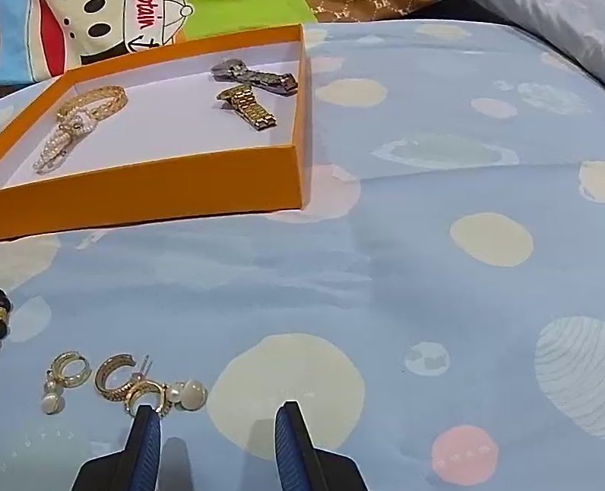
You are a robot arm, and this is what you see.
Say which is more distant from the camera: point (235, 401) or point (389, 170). Point (389, 170).
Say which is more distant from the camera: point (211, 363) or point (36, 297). Point (36, 297).
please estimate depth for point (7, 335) 173 mm.
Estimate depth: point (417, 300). 163 mm.
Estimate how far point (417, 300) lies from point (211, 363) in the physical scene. 75 mm.
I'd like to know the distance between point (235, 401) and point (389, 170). 136 mm.
